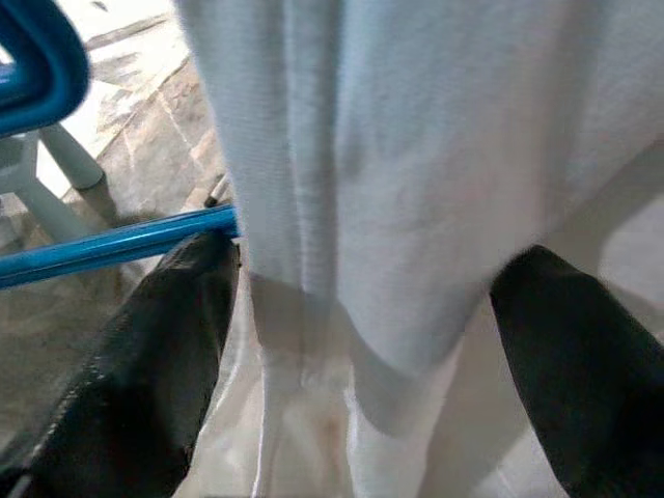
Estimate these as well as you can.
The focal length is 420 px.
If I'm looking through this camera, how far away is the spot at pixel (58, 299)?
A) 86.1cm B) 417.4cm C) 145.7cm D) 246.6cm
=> A
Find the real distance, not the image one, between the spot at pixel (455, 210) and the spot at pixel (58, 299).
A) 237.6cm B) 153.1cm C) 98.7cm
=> C
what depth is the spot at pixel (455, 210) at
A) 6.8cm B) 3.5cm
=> A
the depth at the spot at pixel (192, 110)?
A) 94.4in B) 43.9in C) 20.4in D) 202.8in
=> B
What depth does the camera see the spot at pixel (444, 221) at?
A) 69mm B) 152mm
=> A
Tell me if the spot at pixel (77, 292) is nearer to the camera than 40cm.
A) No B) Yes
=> A
